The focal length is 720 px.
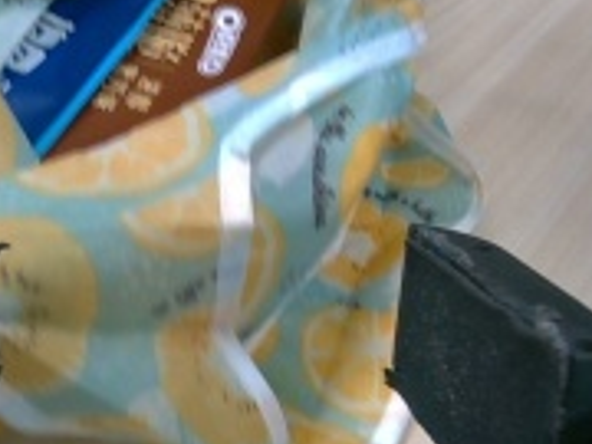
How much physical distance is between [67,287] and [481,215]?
195 millimetres

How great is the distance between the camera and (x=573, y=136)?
0.346m

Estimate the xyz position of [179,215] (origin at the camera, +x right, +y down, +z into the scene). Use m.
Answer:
(-0.026, -0.001, 0.158)

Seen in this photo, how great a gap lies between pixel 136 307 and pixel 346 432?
98 millimetres

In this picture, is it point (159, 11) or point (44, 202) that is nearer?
point (44, 202)

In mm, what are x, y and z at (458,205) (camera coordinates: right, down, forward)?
(58, -6, 283)

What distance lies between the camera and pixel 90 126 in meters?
0.225

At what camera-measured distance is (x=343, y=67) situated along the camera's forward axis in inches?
7.46

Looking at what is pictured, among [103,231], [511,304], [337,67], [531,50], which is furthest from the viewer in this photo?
[531,50]

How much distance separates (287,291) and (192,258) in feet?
0.117

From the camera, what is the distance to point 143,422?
6.23 inches

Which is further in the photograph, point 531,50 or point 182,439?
point 531,50

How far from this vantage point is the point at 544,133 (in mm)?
343

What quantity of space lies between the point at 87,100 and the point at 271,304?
0.101 metres

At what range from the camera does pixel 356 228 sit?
27.8 cm

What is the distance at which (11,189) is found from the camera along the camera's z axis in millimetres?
158

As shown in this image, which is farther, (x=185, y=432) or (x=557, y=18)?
(x=557, y=18)

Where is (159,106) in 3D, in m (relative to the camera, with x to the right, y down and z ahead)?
(-0.046, -0.039, 0.236)

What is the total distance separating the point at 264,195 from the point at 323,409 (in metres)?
0.092

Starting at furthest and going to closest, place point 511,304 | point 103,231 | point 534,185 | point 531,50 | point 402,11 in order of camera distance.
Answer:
point 531,50 → point 534,185 → point 402,11 → point 103,231 → point 511,304

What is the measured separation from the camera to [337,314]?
254 millimetres

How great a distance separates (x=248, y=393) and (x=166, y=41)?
142mm

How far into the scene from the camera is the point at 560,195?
0.319 m
